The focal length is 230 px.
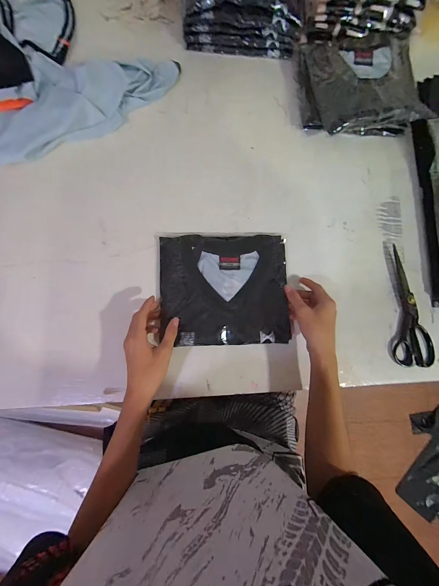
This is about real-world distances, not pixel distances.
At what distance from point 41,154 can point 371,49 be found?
67.8 centimetres

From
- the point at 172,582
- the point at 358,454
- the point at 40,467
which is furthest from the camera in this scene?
the point at 358,454

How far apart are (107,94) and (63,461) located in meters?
1.277

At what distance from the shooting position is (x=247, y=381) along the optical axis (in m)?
0.429

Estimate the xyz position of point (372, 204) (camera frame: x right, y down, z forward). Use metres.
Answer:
(0.334, -0.192, 0.509)

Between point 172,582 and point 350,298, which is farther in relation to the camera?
point 350,298

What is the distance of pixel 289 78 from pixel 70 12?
1.566ft

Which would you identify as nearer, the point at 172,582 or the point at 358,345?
the point at 172,582

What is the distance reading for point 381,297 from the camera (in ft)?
1.574

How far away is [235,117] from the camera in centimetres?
51.3

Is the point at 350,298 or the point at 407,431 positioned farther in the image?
the point at 407,431

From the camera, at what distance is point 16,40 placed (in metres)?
0.436

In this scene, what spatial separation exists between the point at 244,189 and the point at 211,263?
0.589 ft

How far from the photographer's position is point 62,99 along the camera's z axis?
42.9 centimetres

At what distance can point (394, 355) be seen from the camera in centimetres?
45.8

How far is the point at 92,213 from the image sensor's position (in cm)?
43.8

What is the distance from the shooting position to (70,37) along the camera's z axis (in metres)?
0.480

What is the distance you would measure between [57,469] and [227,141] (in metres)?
1.323

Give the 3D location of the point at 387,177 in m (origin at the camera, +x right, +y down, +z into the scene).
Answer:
(0.373, -0.256, 0.518)

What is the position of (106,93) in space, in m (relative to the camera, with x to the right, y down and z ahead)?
(-0.214, -0.377, 0.440)

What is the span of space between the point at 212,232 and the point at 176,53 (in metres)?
0.402

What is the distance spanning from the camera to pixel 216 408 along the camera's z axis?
46.5cm

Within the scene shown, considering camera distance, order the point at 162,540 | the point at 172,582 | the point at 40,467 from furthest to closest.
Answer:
1. the point at 40,467
2. the point at 162,540
3. the point at 172,582
